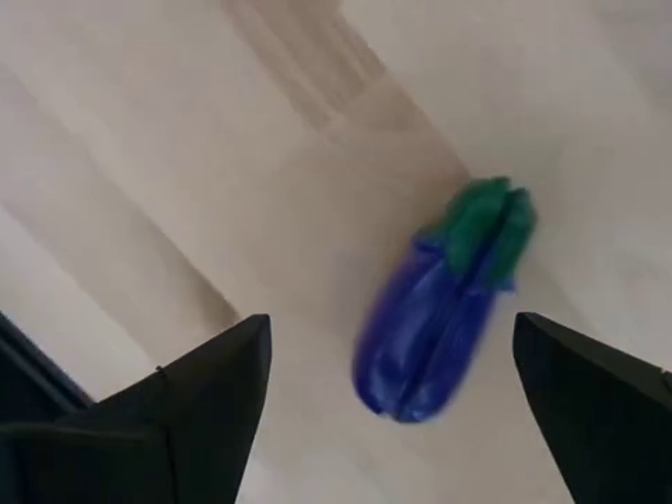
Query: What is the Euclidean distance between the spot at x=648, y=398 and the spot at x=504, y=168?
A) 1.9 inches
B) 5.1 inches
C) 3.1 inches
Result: C)
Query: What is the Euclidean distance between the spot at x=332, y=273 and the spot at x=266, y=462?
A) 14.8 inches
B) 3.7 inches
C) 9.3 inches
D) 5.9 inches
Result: B)
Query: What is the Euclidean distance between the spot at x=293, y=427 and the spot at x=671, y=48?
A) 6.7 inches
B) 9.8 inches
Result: A)
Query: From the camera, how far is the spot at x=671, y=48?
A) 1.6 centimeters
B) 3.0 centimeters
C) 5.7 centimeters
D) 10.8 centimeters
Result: D)
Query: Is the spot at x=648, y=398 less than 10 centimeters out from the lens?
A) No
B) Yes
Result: B)
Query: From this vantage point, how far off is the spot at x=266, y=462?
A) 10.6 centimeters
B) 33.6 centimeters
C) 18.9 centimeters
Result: C)
